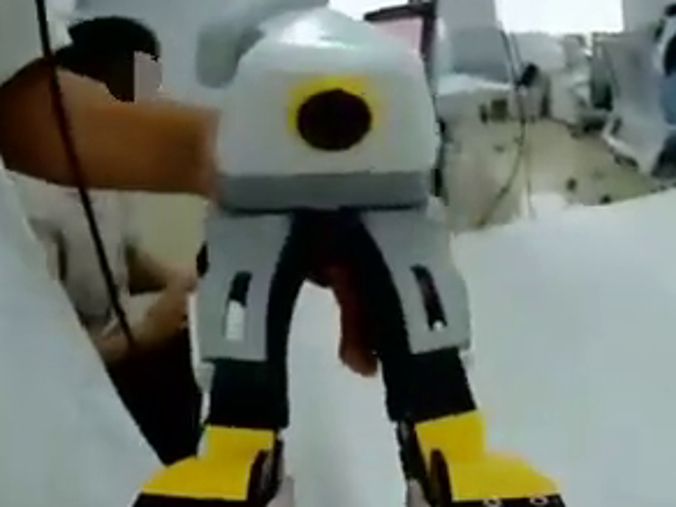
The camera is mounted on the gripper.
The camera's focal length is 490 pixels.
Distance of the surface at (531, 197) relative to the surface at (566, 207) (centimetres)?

25.0 centimetres

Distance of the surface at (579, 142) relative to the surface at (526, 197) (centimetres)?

143.6 centimetres

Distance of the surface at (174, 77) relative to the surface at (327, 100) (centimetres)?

431.2 centimetres

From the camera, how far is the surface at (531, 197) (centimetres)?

278.2 centimetres

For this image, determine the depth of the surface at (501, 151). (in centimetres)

368.8 centimetres

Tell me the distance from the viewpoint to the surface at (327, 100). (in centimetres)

14.0 centimetres

